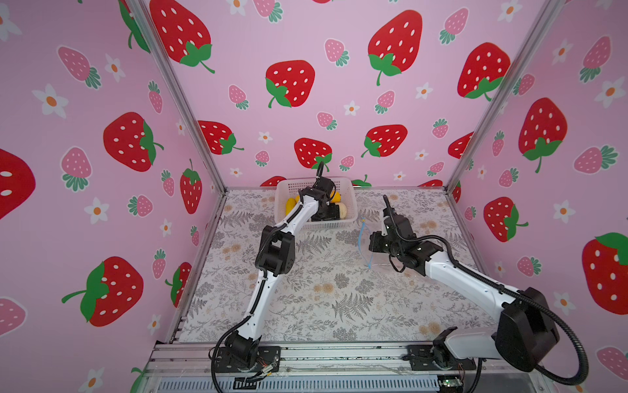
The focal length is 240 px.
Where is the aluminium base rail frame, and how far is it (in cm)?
(173, 367), 74.4 cm
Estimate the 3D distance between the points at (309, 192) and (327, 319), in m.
0.451
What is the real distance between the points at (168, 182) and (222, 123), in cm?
32.9
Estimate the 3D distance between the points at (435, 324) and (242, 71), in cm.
112.1
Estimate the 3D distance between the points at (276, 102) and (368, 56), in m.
0.372
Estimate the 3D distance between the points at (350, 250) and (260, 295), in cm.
46.0
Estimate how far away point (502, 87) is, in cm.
87.7
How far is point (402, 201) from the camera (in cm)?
119.0
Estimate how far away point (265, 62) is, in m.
0.828
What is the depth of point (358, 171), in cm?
120.6
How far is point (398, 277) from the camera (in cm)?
93.6
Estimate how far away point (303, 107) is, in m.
0.950
